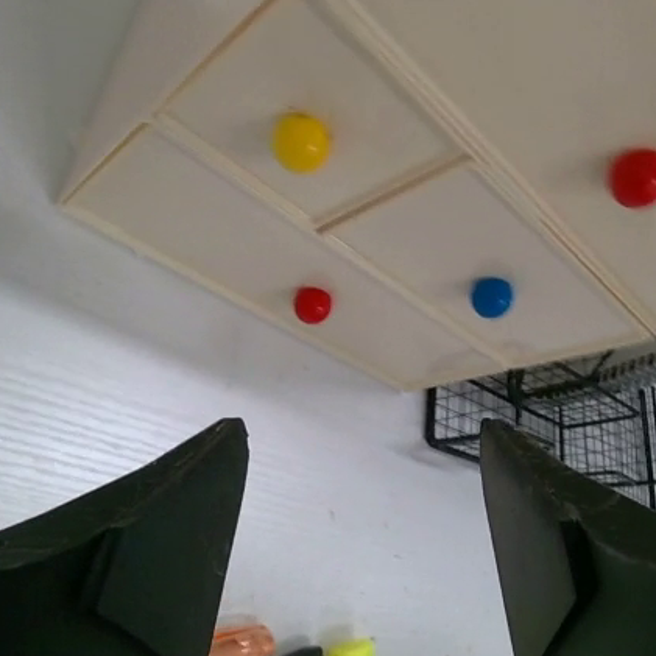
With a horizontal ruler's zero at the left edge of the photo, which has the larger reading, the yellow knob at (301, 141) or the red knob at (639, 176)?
the red knob
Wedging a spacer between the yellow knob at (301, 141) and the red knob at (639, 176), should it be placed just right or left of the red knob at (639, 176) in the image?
left
